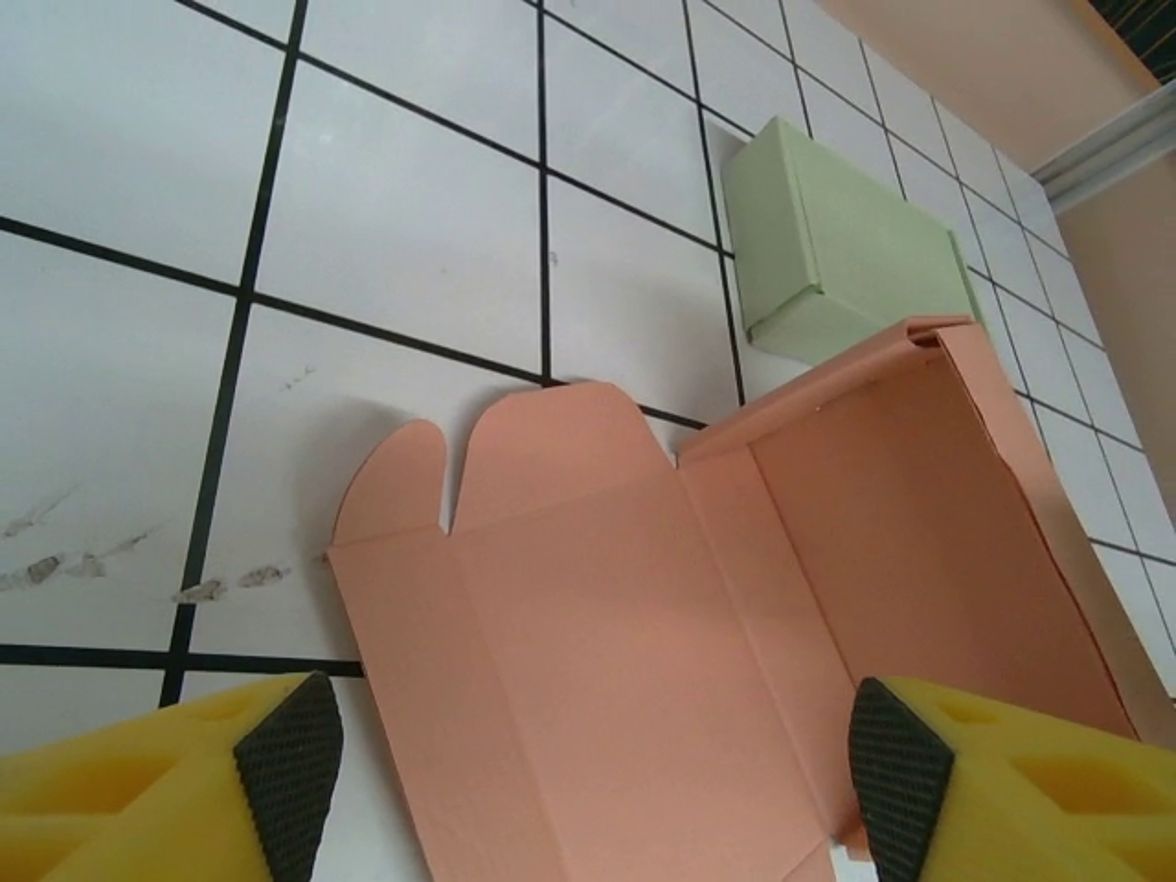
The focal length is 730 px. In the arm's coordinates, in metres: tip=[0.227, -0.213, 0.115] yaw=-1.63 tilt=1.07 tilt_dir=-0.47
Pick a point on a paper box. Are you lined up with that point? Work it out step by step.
Paper box: at (618, 666)
Going straight down, the gripper lands at: (325, 755)
Offset right in the picture ≈ 0.087 m
Offset up in the picture ≈ 0.029 m
Picture right, in the arm's axes = (cos(yaw), sin(yaw)) = (cos(-1.63), sin(-1.63)) = (-0.059, -0.998)
Picture up, in the arm's axes = (-sin(yaw), cos(yaw)) = (0.998, -0.059)
Move = offset right * picture right + offset up * picture up = 0.087 * (-0.059, -0.998) + 0.029 * (0.998, -0.059) = (0.024, -0.089) m
Target = tip + move = (0.227, -0.213) + (0.024, -0.089) = (0.251, -0.302) m
Distance to move = sqrt(0.024^2 + (-0.089)^2) = 0.092 m
Lined up (within 0.02 m)? 0.092 >= 0.02, so no
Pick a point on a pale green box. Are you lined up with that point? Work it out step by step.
Pale green box: at (838, 258)
Going straight down, the gripper lands at: (325, 755)
Offset right in the picture ≈ 0.183 m
Offset up in the picture ≈ 0.211 m
Picture right, in the arm's axes = (cos(yaw), sin(yaw)) = (cos(-1.63), sin(-1.63)) = (-0.059, -0.998)
Picture up, in the arm's axes = (-sin(yaw), cos(yaw)) = (0.998, -0.059)
Move = offset right * picture right + offset up * picture up = 0.183 * (-0.059, -0.998) + 0.211 * (0.998, -0.059) = (0.200, -0.195) m
Target = tip + move = (0.227, -0.213) + (0.200, -0.195) = (0.427, -0.408) m
Distance to move = sqrt(0.200^2 + (-0.195)^2) = 0.279 m
Lined up (within 0.02 m)? 0.279 >= 0.02, so no
